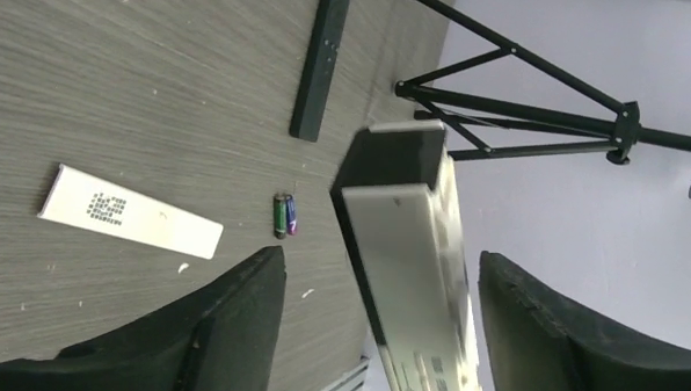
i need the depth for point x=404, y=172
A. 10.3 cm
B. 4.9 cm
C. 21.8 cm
A.
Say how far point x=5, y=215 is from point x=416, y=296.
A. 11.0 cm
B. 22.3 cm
B.
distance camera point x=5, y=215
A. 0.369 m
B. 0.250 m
B.
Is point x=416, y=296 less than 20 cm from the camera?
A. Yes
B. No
A.
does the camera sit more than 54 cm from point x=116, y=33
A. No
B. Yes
A.
